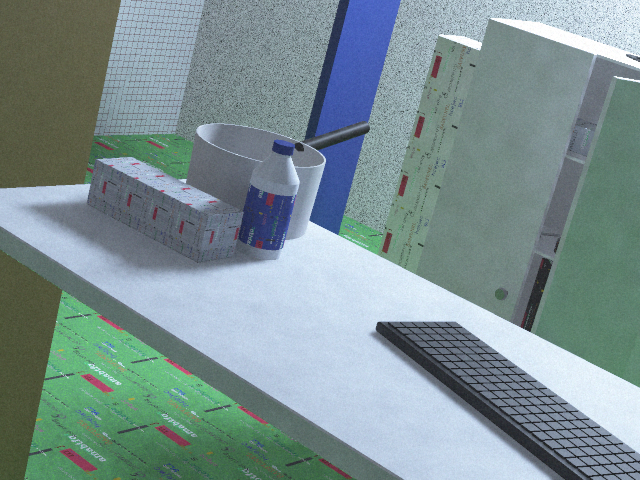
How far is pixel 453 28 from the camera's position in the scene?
15.495 feet

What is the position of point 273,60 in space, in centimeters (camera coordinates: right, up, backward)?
(-18.9, 72.9, -527.2)

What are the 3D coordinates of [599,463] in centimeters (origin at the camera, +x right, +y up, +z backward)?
(30.1, -24.1, -139.7)

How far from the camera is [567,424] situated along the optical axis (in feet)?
4.842

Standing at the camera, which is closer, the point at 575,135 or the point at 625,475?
the point at 625,475

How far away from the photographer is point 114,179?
1809 millimetres

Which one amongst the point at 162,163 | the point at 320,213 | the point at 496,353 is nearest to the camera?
the point at 496,353

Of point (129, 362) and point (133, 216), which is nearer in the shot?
point (133, 216)

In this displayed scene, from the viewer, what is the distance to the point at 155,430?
3.008 m

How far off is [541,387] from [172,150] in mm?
3957

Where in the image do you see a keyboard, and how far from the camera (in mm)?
[515, 401], 1502 mm

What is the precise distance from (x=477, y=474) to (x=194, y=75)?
4.381 meters

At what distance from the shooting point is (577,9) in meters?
4.408

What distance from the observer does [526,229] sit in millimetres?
2779

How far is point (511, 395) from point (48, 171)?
44.27 inches

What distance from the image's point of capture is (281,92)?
17.254 feet

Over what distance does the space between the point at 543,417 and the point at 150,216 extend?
2.021ft

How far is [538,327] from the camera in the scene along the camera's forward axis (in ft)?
8.254
